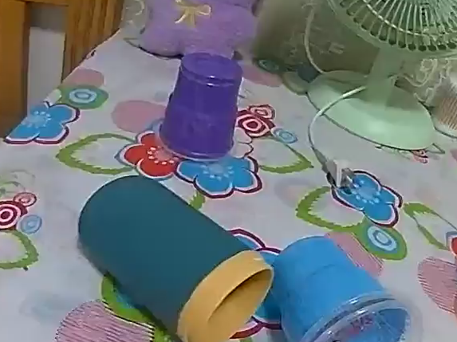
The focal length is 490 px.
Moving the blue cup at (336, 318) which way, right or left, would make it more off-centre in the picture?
Right
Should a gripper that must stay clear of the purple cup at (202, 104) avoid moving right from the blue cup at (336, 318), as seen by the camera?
No
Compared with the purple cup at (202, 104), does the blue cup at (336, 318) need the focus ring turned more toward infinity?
No
